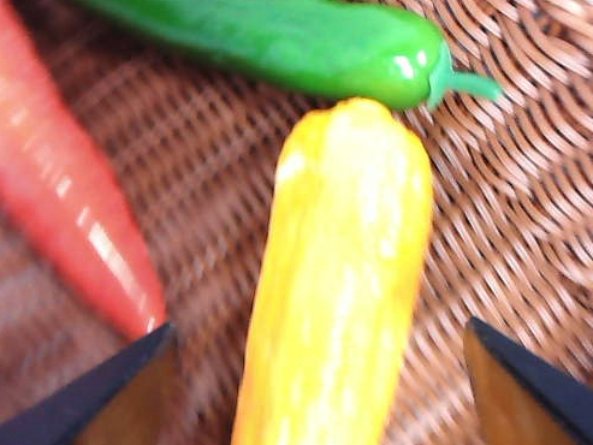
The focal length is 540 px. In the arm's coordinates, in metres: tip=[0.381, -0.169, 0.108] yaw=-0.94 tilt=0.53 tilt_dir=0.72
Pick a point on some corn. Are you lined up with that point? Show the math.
Corn: at (338, 300)
Spot straight below the gripper: (331, 329)
Gap right in the image ≈ 0.002 m
Gap up in the image ≈ 0.007 m
Image right, in the arm's axes = (cos(yaw), sin(yaw)) = (cos(-0.94), sin(-0.94)) = (0.590, -0.808)
Image up, in the arm's axes = (-sin(yaw), cos(yaw)) = (0.808, 0.590)
Move = gap right × image right + gap up × image up = 0.002 × (0.590, -0.808) + 0.007 × (0.808, 0.590) = (0.007, 0.003) m
New position = tip + move = (0.381, -0.169) + (0.007, 0.003) = (0.388, -0.166) m
Distance to move = √(0.007² + 0.003²) = 0.008 m
Lined up (within 0.02 m)? 0.008 < 0.02, so yes
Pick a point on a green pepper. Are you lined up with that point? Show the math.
Green pepper: at (266, 28)
Spot straight below the gripper: (331, 329)
Gap right in the image ≈ -0.021 m
Gap up in the image ≈ 0.093 m
Image right, in the arm's axes = (cos(yaw), sin(yaw)) = (cos(-0.94), sin(-0.94)) = (0.590, -0.808)
Image up, in the arm's axes = (-sin(yaw), cos(yaw)) = (0.808, 0.590)
Move = gap right × image right + gap up × image up = -0.021 × (0.590, -0.808) + 0.093 × (0.808, 0.590) = (0.063, 0.072) m
New position = tip + move = (0.381, -0.169) + (0.063, 0.072) = (0.444, -0.097) m
Distance to move = √(0.063² + 0.072²) = 0.096 m
Lined up (within 0.02 m)? 0.096 ≥ 0.02, so no
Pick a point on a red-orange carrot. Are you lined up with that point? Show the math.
Red-orange carrot: at (37, 156)
Spot straight below the gripper: (331, 329)
Gap right in the image ≈ -0.088 m
Gap up in the image ≈ 0.051 m
Image right, in the arm's axes = (cos(yaw), sin(yaw)) = (cos(-0.94), sin(-0.94)) = (0.590, -0.808)
Image up, in the arm's axes = (-sin(yaw), cos(yaw)) = (0.808, 0.590)
Move = gap right × image right + gap up × image up = -0.088 × (0.590, -0.808) + 0.051 × (0.808, 0.590) = (-0.011, 0.101) m
New position = tip + move = (0.381, -0.169) + (-0.011, 0.101) = (0.370, -0.068) m
Distance to move = √((-0.011)² + 0.101²) = 0.102 m
Lined up (within 0.02 m)? 0.102 ≥ 0.02, so no
